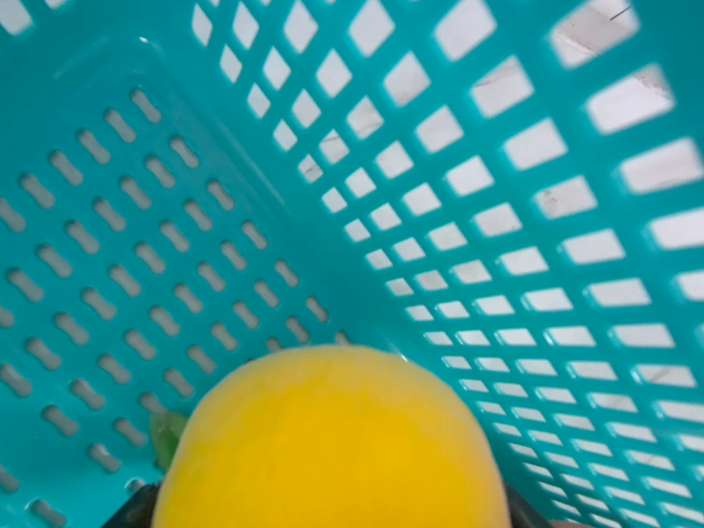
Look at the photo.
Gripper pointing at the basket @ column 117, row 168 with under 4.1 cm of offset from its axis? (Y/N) N
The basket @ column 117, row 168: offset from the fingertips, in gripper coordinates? left 5.5 cm, then up 6.8 cm, then forward 4.5 cm
